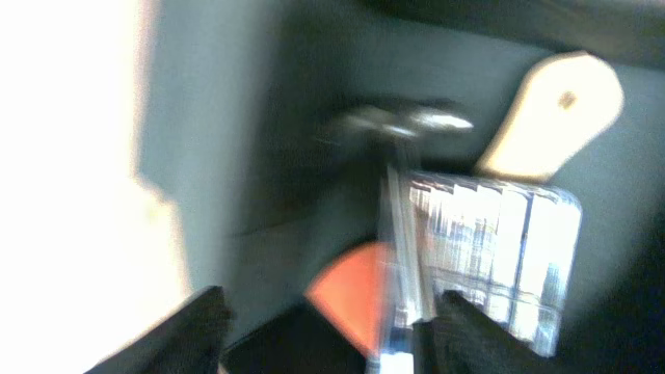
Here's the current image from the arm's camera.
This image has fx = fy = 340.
depth gap the spot at (373, 79) vs the spot at (433, 277):
0.03 m
depth gap the spot at (101, 51) vs the spot at (280, 211):
0.16 m
depth gap the spot at (118, 158) vs the spot at (209, 127):
0.09 m
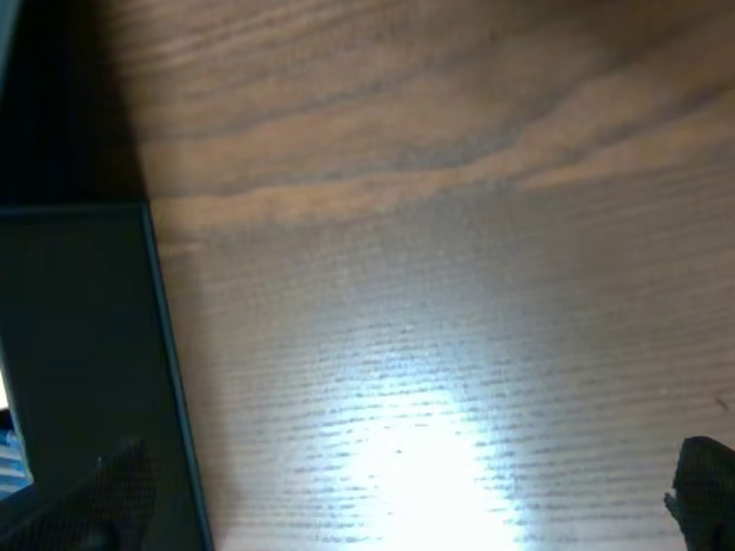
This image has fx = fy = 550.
depth gap the spot at (182, 533) vs the spot at (710, 187):
0.07 m
depth gap the spot at (693, 201) vs the spot at (118, 484):
0.10 m
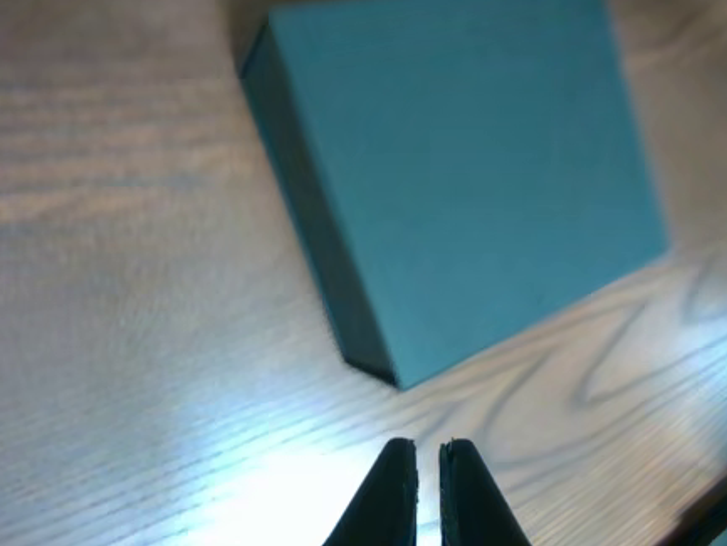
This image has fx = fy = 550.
depth gap the spot at (603, 432) vs the spot at (264, 424):
0.09 m
